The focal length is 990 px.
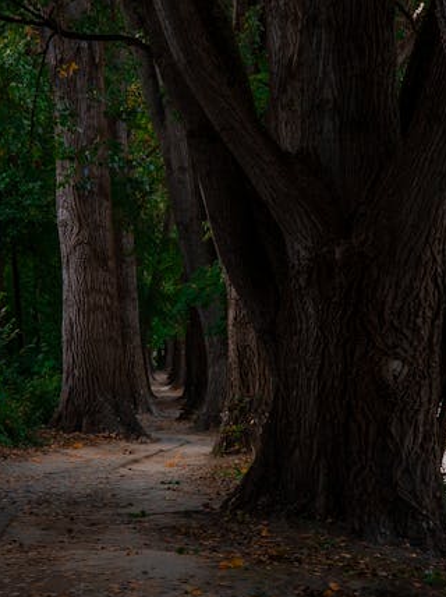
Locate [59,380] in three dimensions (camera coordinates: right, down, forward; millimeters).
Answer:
(-3411, 1697, 20547)

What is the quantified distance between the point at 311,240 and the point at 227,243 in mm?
1075

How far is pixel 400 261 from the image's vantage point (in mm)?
8196

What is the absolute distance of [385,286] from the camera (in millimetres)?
8266

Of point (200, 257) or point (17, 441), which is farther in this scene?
point (200, 257)

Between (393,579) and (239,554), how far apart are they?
47.5 inches

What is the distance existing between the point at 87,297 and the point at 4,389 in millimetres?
2380

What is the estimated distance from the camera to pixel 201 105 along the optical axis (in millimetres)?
8360

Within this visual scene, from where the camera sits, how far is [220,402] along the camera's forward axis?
21130mm

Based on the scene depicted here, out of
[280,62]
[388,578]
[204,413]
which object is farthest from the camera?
[204,413]

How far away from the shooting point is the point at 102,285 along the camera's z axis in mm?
18234

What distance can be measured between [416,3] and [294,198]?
4.95 meters

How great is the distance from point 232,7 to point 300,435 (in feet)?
36.8

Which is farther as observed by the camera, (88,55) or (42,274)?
(42,274)

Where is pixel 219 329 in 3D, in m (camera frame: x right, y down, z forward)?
(-0.07, 0.59, 18.72)

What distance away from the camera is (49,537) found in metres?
8.38

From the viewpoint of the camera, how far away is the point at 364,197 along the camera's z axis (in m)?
8.32

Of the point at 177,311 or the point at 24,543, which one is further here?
the point at 177,311

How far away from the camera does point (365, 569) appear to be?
23.9ft

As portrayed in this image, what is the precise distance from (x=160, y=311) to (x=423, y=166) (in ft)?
92.7

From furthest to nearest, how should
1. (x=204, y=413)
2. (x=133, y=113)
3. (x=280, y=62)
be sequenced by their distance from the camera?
(x=204, y=413), (x=133, y=113), (x=280, y=62)

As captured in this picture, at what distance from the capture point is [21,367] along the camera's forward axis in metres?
22.7

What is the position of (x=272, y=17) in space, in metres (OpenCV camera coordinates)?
(0.59, -3.33, 11.71)
